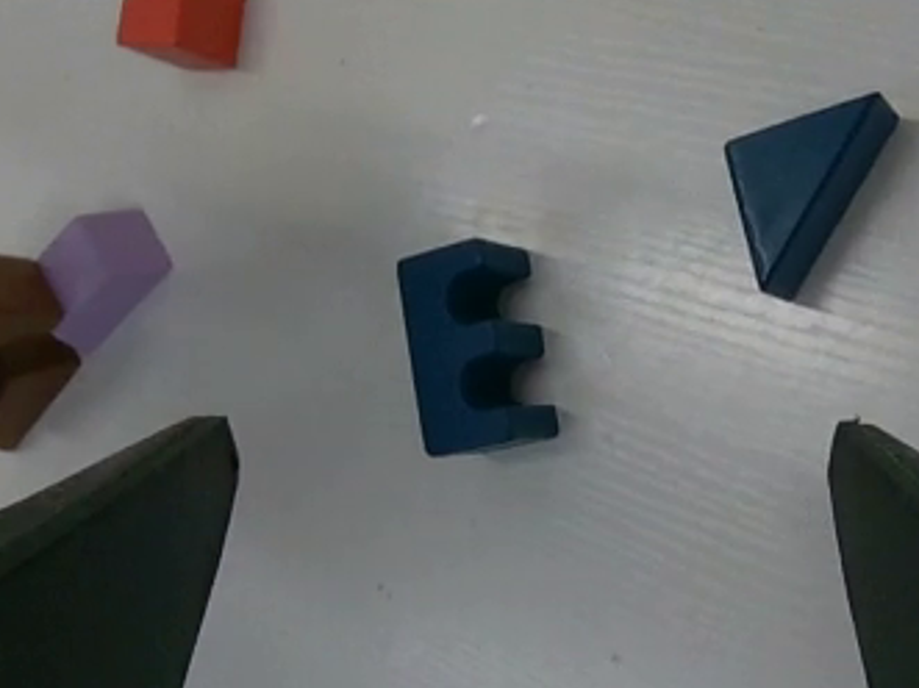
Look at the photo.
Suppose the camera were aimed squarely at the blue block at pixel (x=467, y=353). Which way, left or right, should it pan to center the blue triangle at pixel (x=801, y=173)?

Right

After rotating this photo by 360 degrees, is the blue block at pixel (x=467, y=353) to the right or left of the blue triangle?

Left

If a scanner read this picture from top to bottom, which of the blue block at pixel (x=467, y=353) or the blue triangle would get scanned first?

The blue triangle

